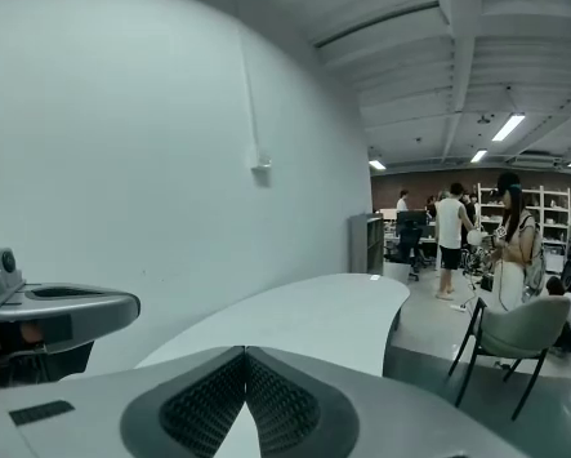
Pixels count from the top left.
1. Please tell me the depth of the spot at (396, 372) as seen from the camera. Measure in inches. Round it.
about 43 in
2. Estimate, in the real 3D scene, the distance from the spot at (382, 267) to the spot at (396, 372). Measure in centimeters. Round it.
about 122 cm
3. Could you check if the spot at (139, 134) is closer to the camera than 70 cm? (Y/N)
Y
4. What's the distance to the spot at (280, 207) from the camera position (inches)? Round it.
about 37 in
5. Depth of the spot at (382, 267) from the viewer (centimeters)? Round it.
about 215 cm
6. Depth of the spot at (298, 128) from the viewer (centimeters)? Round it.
about 110 cm
